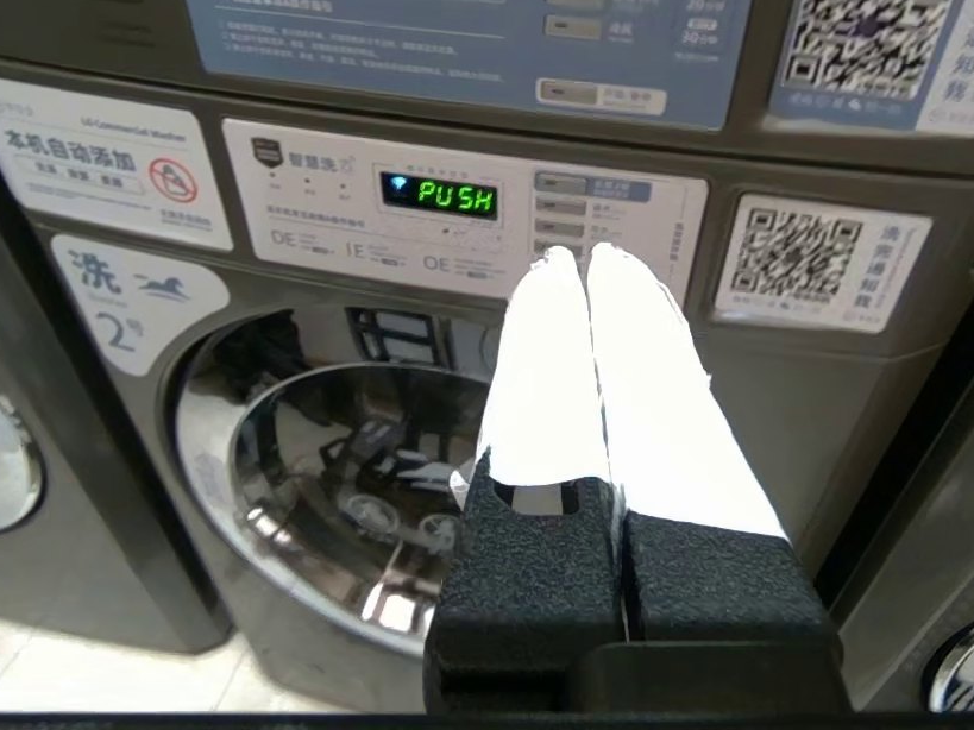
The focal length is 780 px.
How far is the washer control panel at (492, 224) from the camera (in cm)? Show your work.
Real span ≈ 27.9 cm
Edge pixels: (240, 192), (694, 251)
Apparent span = √((694 - 240)² + (251 - 192)²) = 458 px
Depth = focal length · real span / apparent span = 780 · 27.9 / 458 = 47.5 cm
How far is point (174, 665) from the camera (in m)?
1.161
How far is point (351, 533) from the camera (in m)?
0.776
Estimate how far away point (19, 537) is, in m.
0.978
